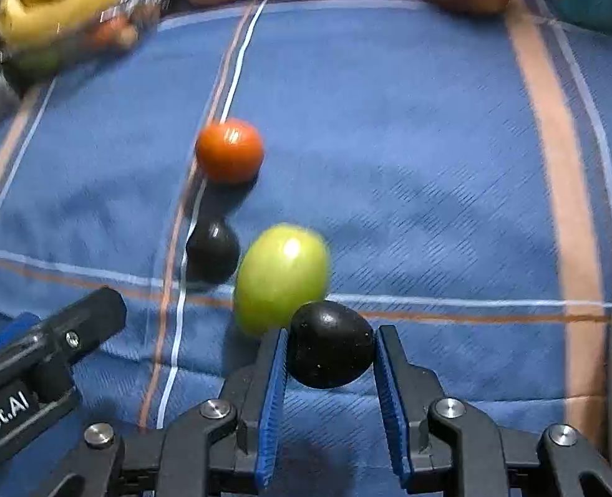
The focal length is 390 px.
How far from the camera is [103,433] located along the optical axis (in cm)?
6.7

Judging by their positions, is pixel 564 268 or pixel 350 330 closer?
pixel 350 330

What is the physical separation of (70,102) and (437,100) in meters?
0.294

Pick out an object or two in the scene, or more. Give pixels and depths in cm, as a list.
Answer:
- blue cloth [391, 110]: 20.7 cm
- small dark fruit [330, 352]: 11.1 cm
- green fruit [282, 279]: 15.0 cm

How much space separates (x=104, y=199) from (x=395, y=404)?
21.6 cm

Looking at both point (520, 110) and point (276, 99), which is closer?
point (520, 110)

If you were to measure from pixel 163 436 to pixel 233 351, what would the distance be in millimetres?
106

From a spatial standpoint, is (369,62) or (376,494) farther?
(369,62)

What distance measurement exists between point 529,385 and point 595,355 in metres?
0.040

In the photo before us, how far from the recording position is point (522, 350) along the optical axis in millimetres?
151

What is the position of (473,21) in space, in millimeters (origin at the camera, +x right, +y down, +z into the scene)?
(122, -167, 226)

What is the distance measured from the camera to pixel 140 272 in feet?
0.653

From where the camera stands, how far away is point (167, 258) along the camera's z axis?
0.654 ft

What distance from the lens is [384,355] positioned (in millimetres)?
104

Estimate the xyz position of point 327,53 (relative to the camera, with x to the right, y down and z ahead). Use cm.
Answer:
(1.3, -13.1, 23.3)

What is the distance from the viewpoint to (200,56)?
0.836 ft

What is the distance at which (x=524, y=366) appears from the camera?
0.149 m

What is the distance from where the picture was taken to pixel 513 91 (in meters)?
0.198
